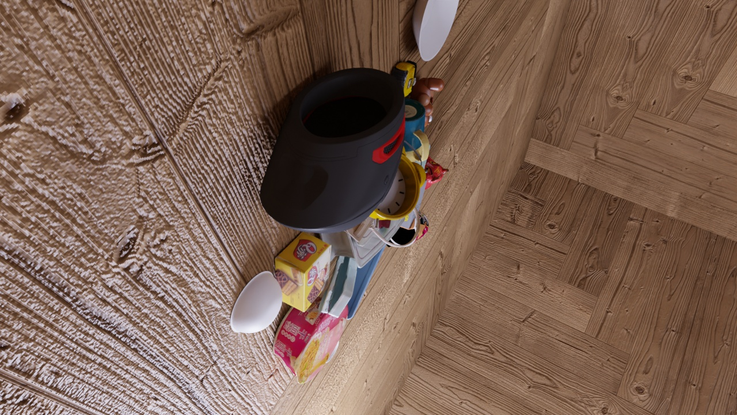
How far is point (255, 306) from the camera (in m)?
0.839
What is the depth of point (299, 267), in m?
0.889
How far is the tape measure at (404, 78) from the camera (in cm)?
100.8
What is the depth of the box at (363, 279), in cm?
119.7
